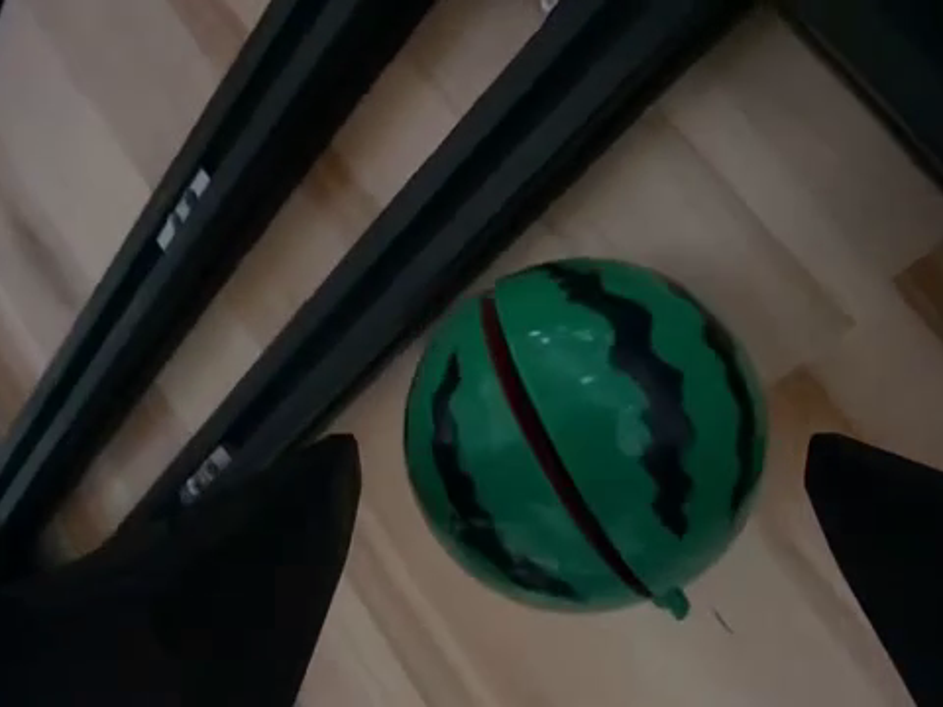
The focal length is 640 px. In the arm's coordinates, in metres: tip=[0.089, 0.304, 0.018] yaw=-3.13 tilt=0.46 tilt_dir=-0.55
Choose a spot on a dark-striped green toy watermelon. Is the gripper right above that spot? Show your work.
Dark-striped green toy watermelon: pixel (586, 419)
Going straight down, the gripper lands at: (589, 471)
Error right in the picture: about 0.006 m
Error up in the picture: about 0.013 m
Picture right, in the arm's axes = (cos(yaw), sin(yaw)) = (cos(-3.13), sin(-3.13)) = (-1.000, -0.012)
Picture up, in the arm's axes = (-sin(yaw), cos(yaw)) = (0.012, -1.000)
Move = error right * picture right + error up * picture up = 0.006 * (-1.000, -0.012) + 0.013 * (0.012, -1.000) = (-0.006, -0.013) m
Target = tip + move = (0.089, 0.304) + (-0.006, -0.013) = (0.083, 0.291) m
Length of the move = sqrt((-0.006)^2 + (-0.013)^2) = 0.014 m
Lined up (within 0.02 m)? 0.014 < 0.02, so yes
